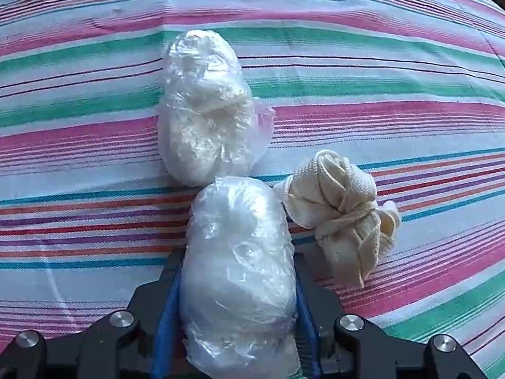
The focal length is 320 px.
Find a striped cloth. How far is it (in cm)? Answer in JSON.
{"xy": [14, 199], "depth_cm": 12.4}
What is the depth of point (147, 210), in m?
0.131
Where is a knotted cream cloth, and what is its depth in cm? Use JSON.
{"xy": [328, 197], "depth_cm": 11.6}
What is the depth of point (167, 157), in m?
0.120
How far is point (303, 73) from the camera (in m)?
0.176
